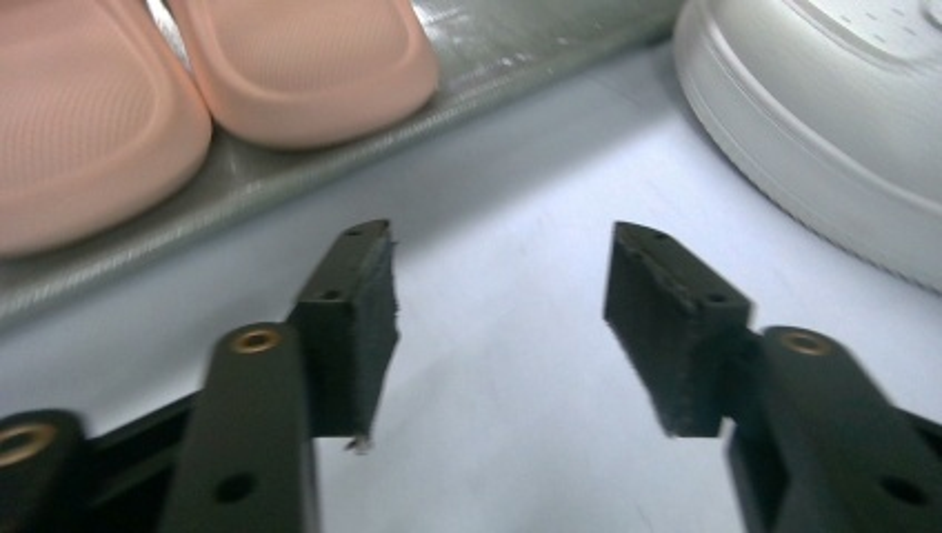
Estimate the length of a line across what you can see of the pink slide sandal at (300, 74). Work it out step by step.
Physical size ≈ 8.6 cm
Opposite edges: (194, 74), (436, 74)
Apparent size = 436 - 194 = 242 px
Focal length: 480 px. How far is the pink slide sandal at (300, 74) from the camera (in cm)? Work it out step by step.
Depth = focal length · physical size / apparent size = 480 · 8.6 / 242 = 17.1 cm
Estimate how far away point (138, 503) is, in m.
0.062
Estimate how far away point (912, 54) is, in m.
0.150
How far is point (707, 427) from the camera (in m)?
0.082
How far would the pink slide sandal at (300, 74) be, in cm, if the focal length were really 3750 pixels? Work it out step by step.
Depth = focal length · physical size / apparent size = 3750 · 8.6 / 242 = 133.3 cm
